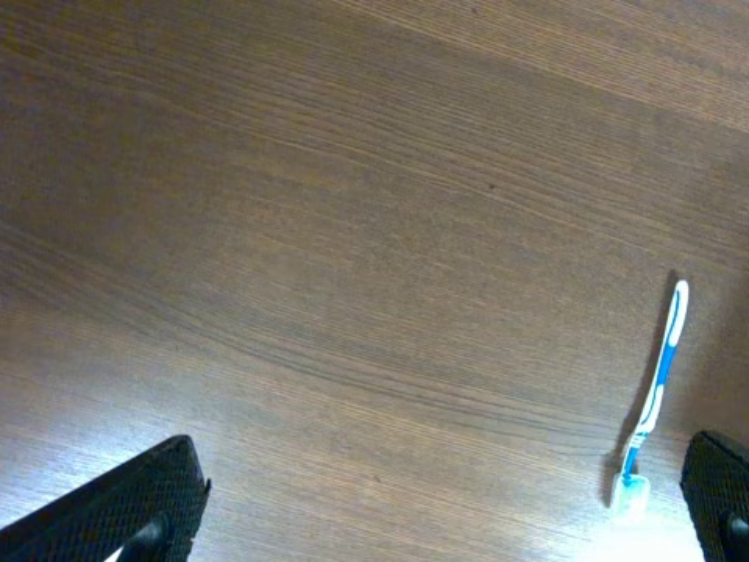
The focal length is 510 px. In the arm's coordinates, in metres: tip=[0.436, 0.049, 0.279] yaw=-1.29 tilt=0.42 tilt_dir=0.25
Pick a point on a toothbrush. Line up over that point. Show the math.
Toothbrush: at (629, 500)
Spot straight below the gripper: (442, 312)
Offset right in the picture ≈ 0.145 m
Offset up in the picture ≈ -0.145 m
Picture right, in the arm's axes = (cos(yaw), sin(yaw)) = (cos(-1.29), sin(-1.29)) = (0.277, -0.961)
Picture up, in the arm's axes = (-sin(yaw), cos(yaw)) = (0.961, 0.277)
Move = offset right * picture right + offset up * picture up = 0.145 * (0.277, -0.961) + (-0.145) * (0.961, 0.277) = (-0.099, -0.180) m
Target = tip + move = (0.436, 0.049) + (-0.099, -0.180) = (0.337, -0.131) m
Length of the move = sqrt((-0.099)^2 + (-0.180)^2) = 0.205 m
Lined up already (within 0.02 m)? 0.205 >= 0.02, so no
